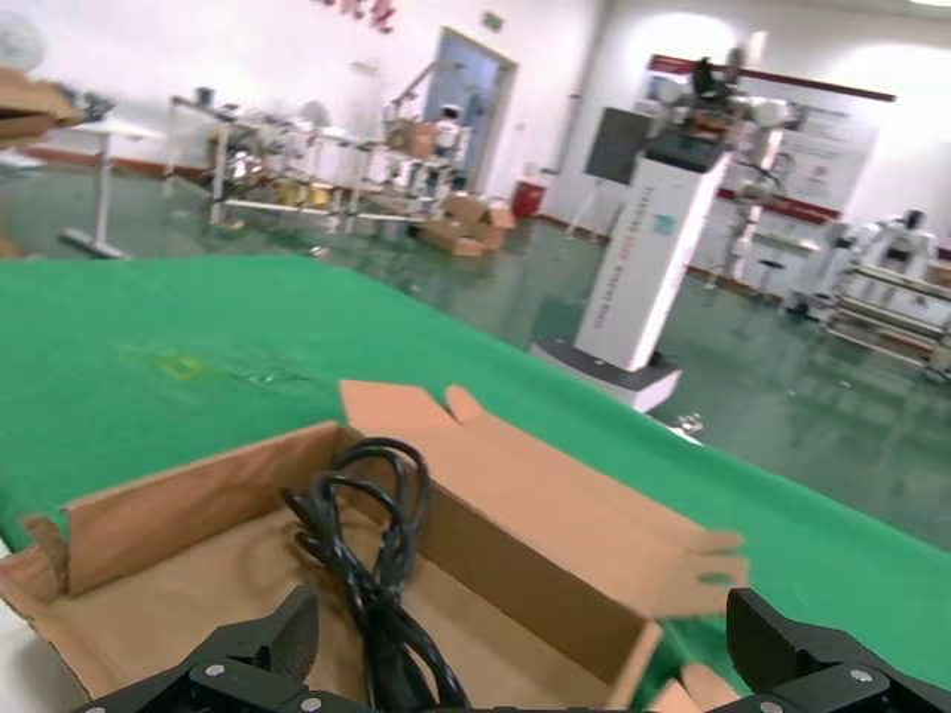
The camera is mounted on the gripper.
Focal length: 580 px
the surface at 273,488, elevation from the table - 2 cm
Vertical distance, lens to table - 26 cm
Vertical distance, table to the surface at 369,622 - 3 cm
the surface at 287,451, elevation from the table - 4 cm
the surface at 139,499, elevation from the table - 5 cm
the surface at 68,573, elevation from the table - 2 cm
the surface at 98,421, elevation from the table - 0 cm
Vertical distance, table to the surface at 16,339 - 0 cm
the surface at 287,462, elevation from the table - 4 cm
